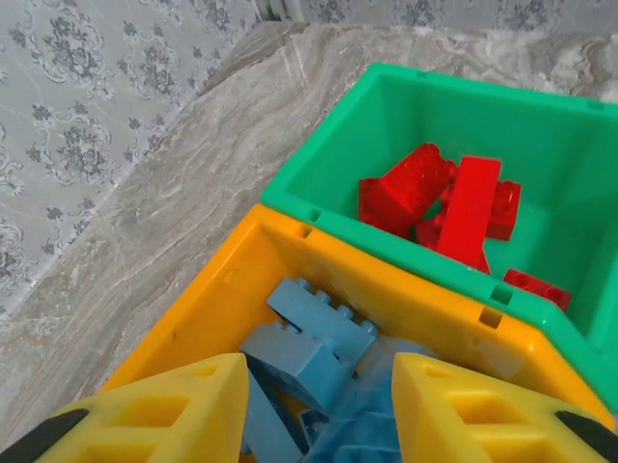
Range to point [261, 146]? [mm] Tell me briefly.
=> 341 millimetres, roughly.
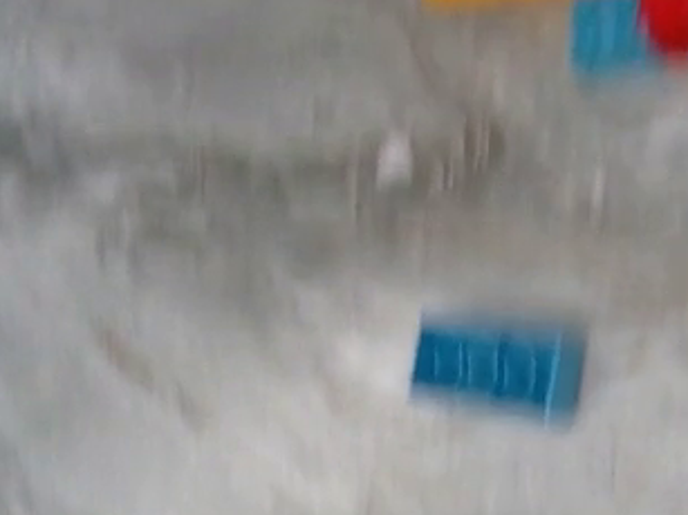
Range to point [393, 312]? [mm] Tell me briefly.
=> 390 millimetres, roughly.
